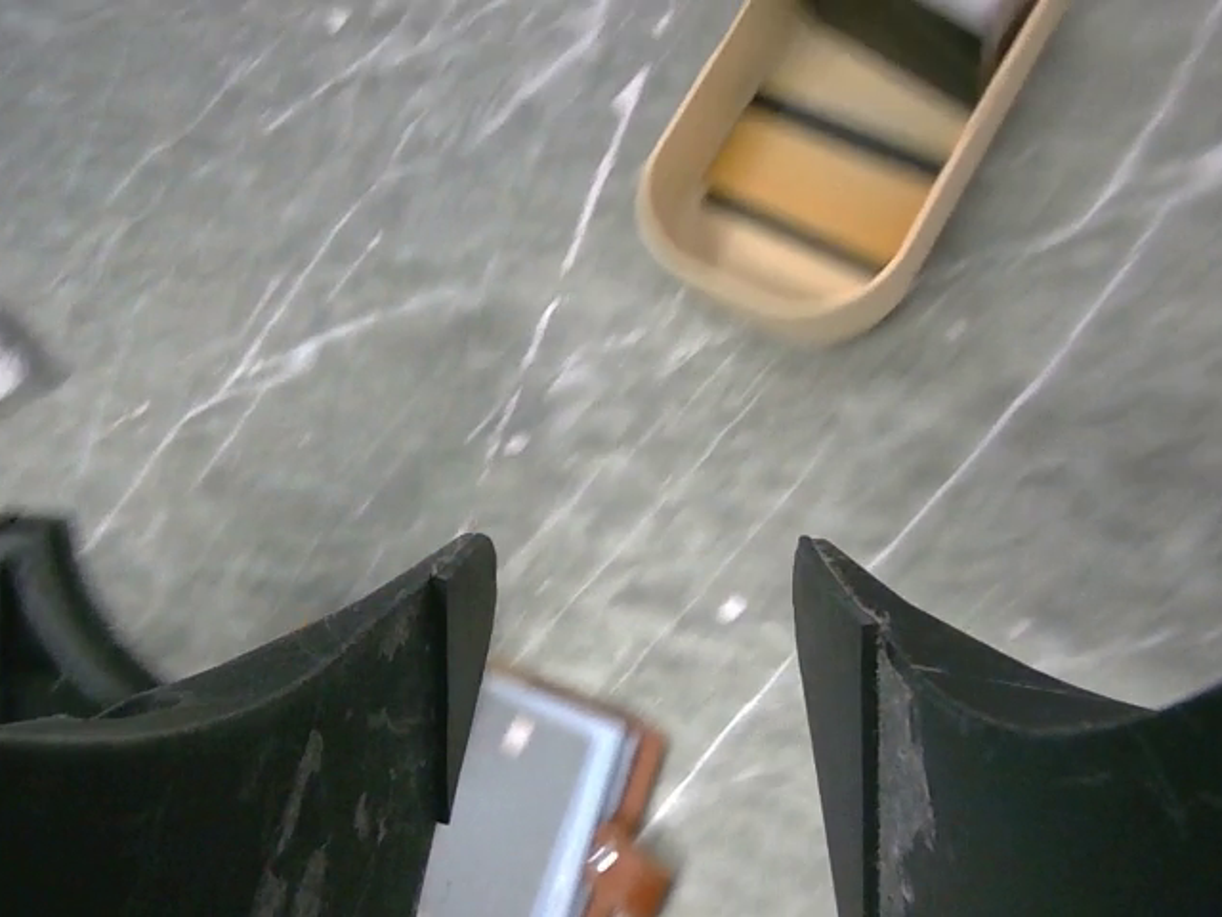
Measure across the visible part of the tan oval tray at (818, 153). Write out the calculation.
Real size ≈ 10.7 cm
Edge pixels: (714, 53), (961, 191)
Apparent size = √((961 − 714)² + (191 − 53)²) = 283 px
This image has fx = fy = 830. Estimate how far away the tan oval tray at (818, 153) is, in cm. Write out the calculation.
Distance = focal length × real size ÷ apparent size = 830 × 10.7 ÷ 283 = 31.4 cm
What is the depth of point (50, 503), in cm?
40.5
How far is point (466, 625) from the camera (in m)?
0.13
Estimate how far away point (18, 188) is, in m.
0.47
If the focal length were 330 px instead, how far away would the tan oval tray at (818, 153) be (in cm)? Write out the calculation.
Distance = focal length × real size ÷ apparent size = 330 × 10.7 ÷ 283 = 12.5 cm
